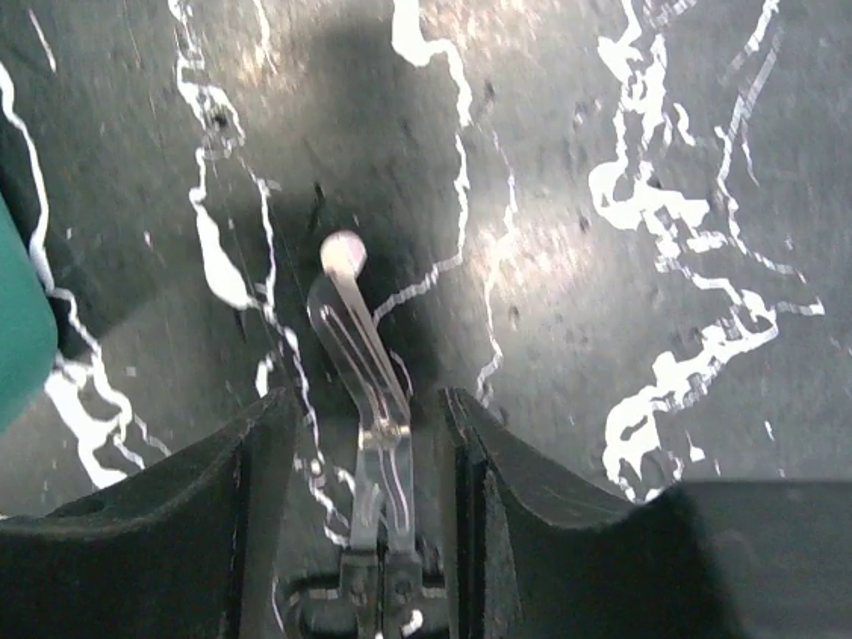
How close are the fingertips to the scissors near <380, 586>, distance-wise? 8 centimeters
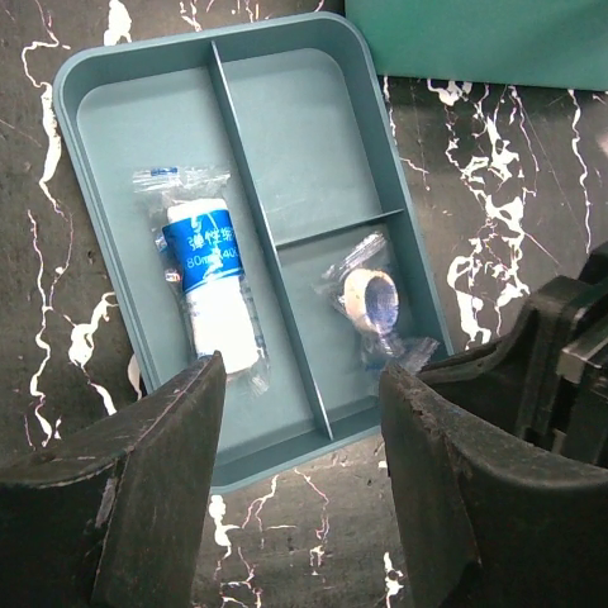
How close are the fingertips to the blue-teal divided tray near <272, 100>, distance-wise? 18 centimeters
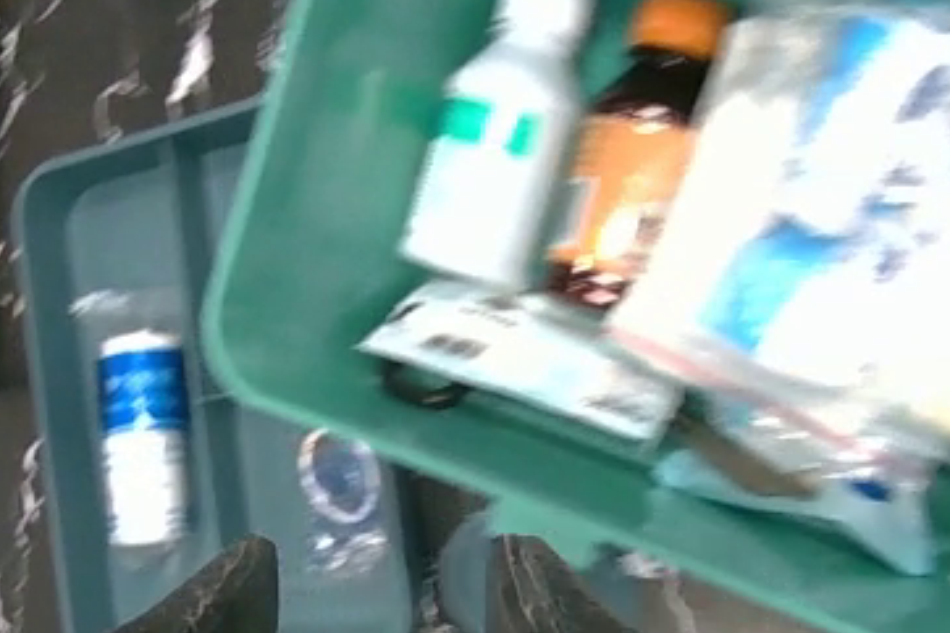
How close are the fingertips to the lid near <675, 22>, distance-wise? 24 centimeters
